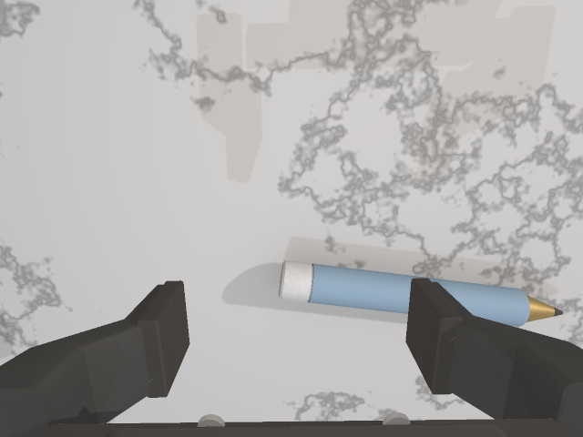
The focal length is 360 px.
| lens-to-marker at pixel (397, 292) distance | 16.8 centimetres |
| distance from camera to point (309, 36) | 15.5 centimetres |
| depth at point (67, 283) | 18.2 centimetres |
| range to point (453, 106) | 16.4 centimetres |
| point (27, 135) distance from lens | 16.2 centimetres |
